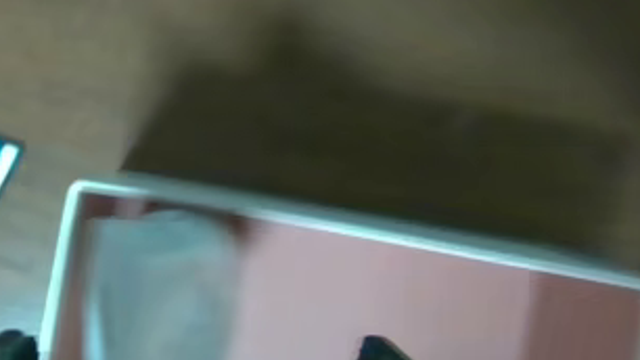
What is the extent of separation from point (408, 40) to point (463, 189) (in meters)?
0.070

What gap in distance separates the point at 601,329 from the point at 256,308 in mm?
132

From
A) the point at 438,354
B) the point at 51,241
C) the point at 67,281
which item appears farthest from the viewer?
the point at 438,354

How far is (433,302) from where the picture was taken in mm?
314

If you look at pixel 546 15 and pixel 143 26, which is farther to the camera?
pixel 546 15

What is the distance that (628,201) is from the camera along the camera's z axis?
32.7 centimetres

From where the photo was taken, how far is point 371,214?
12.23 inches

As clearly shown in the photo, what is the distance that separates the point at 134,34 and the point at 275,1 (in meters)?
0.064

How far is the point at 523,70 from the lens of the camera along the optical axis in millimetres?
318

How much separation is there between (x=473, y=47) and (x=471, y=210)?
0.236 feet

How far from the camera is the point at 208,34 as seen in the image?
0.974 feet

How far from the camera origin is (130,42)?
0.292m

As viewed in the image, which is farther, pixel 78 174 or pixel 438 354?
pixel 438 354

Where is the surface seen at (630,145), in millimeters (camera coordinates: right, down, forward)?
(133, -16, 326)

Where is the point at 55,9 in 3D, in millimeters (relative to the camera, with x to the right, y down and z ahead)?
(-118, -77, 286)

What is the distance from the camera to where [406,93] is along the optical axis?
1.020ft

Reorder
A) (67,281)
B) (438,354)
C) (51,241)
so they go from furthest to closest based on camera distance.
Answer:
(438,354)
(51,241)
(67,281)

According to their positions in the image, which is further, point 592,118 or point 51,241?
point 592,118

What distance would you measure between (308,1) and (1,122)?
0.488 ft

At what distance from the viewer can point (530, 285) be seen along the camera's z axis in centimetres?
32.0

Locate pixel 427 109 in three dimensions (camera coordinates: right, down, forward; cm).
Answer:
(4.6, -3.1, 31.2)

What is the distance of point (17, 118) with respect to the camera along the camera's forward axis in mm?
286

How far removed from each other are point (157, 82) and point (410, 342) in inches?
6.28
